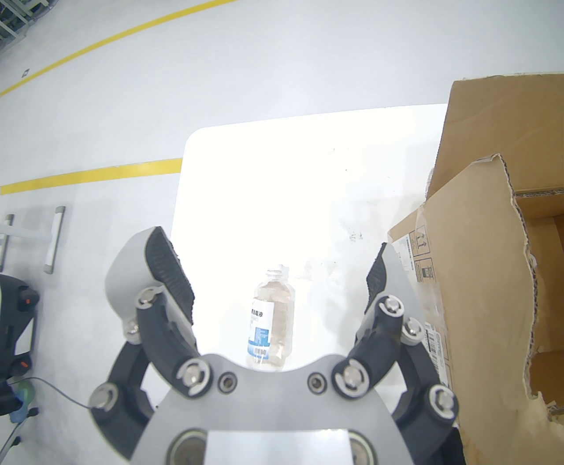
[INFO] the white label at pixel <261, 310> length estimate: 9.0 cm
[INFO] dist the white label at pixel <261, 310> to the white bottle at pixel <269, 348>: 6.0 cm
